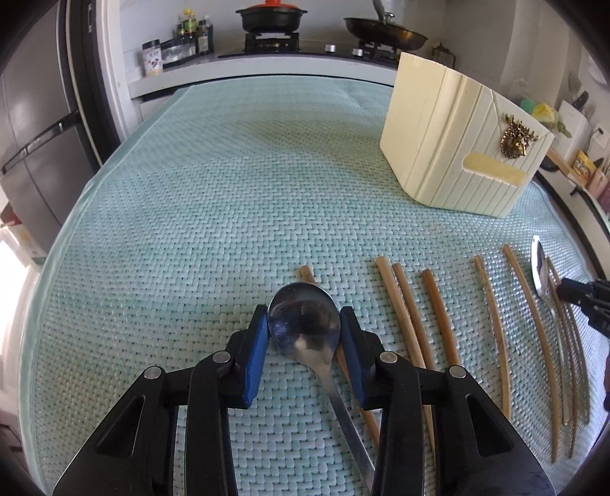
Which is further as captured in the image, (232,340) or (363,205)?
(363,205)

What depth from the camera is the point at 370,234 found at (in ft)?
0.550

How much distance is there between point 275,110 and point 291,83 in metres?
0.179

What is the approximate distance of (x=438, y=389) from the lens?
0.060 metres

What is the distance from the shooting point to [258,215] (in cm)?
17.2

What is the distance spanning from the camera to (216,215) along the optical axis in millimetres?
171

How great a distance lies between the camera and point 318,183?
200mm

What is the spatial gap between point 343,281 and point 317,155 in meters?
0.145

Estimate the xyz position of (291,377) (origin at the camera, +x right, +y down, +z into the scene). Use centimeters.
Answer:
(-0.6, 6.3, 10.7)

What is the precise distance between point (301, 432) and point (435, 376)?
0.225 feet

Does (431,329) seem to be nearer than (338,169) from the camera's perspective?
Yes

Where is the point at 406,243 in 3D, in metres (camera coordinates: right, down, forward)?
(0.077, -0.007, 0.165)

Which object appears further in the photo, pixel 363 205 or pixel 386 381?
pixel 363 205

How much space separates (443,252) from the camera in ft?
0.533

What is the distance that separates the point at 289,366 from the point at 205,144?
0.250m

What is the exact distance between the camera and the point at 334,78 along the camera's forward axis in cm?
46.6

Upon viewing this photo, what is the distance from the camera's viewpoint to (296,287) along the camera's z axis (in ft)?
0.375
